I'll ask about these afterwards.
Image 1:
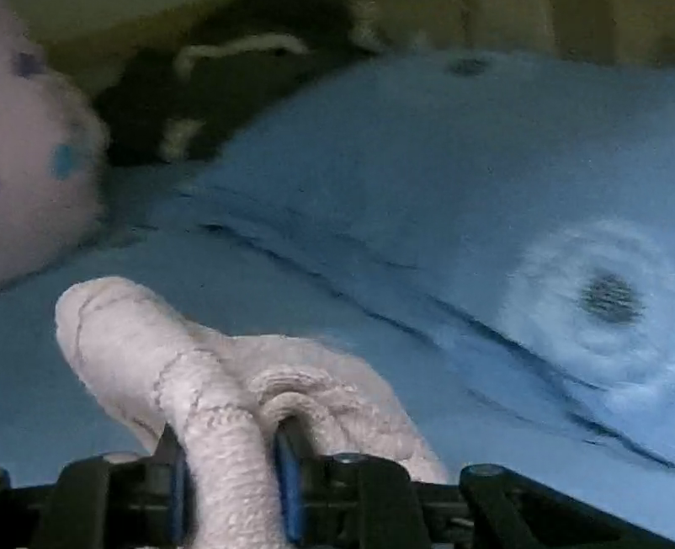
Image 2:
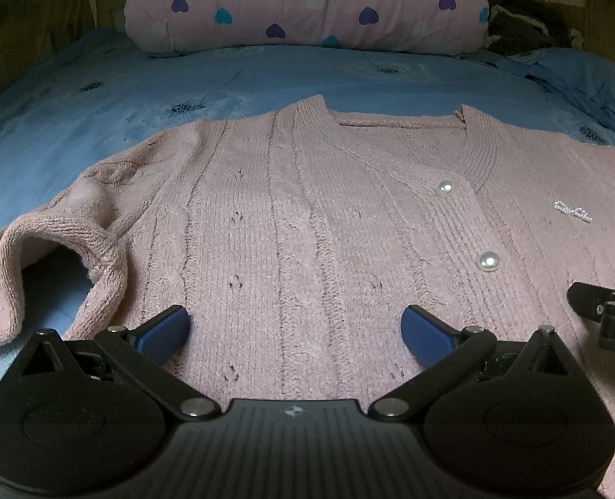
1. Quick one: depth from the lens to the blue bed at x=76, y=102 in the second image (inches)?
17.1 inches
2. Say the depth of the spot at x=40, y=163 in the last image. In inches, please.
10.6 inches
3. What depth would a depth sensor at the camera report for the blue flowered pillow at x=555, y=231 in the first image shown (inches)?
15.0 inches
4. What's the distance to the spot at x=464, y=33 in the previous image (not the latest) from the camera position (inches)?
33.0 inches
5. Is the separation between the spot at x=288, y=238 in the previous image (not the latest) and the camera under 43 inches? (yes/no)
yes
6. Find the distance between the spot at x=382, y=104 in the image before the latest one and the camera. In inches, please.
25.0 inches
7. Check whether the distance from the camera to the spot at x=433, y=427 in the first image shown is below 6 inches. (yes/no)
no
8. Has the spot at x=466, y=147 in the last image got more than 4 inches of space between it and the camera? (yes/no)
yes
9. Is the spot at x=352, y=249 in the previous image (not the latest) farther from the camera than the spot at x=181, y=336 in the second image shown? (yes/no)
yes
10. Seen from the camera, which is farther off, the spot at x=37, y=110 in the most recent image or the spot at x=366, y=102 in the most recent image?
the spot at x=37, y=110 in the most recent image
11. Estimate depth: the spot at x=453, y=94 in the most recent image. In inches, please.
15.0 inches
